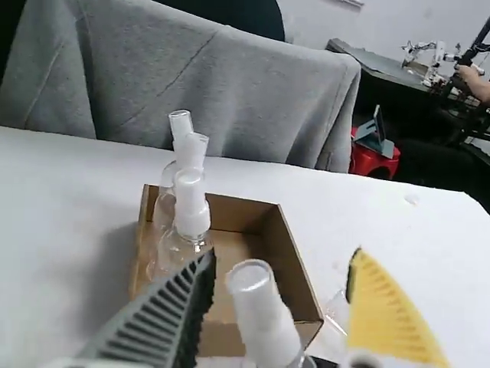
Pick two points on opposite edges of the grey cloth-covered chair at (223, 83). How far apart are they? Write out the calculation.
Actual size ~ 47.5 cm
Edge pixels: (9, 53), (355, 102)
Size in pixels = sqrt((355 - 9)**2 + (102 - 53)**2) = 349 px
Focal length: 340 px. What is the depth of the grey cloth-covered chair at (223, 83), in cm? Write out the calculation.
Distance from the camera = focal length * actual size / size in pixels = 340 * 47.5 / 349 = 46.3 cm
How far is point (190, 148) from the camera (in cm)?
25.8
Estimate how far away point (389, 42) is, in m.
2.502
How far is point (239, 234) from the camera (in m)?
0.386
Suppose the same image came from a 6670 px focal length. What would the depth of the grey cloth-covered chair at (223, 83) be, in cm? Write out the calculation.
Distance from the camera = focal length * actual size / size in pixels = 6670 * 47.5 / 349 = 907.8 cm
